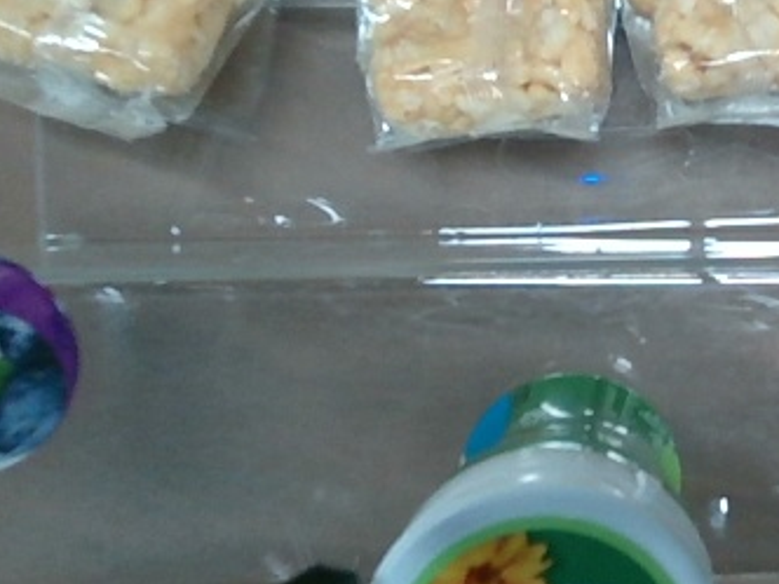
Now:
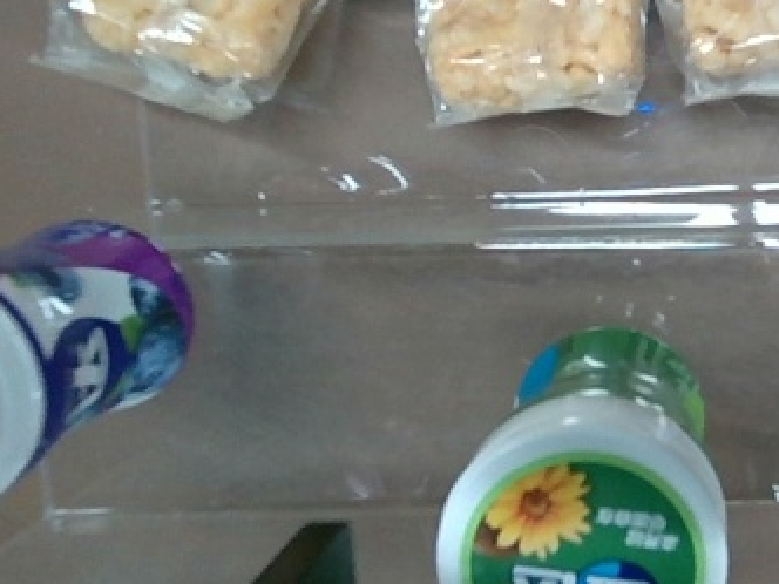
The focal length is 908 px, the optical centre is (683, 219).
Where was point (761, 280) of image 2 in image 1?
[743, 320]
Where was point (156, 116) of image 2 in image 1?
[53, 138]
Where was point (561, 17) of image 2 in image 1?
[520, 31]
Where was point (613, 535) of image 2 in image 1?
out of view
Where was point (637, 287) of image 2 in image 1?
[602, 328]
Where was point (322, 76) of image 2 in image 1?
[251, 99]
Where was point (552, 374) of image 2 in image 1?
[506, 426]
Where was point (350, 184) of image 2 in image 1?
[279, 220]
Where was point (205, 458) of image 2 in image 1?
[98, 535]
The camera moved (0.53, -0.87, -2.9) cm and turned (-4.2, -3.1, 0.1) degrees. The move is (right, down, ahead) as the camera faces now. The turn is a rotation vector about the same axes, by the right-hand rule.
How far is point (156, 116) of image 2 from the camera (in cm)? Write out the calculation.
Same point in image 1: (53, 138)
Lens distortion: too large to triangulate
Depth: about 32.5 cm
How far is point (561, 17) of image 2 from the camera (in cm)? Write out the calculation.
Same point in image 1: (520, 31)
Lens distortion: small
With the camera's turn undone = (520, 31) rotated by (4.2, 3.1, -0.1) degrees = (567, -38)
Disparity in y = -38 - 17 = -55 px
Pixels from centre = -38 - 219 = -257 px
Depth = (focal length * move down - pixels from centre * move ahead) / disparity = (908 * (-0.87) - (-257) * (-2.9)) / (-55) = (-789.96 - 745.3) / (-55) = -1535.26 / (-55) = 27.9 cm
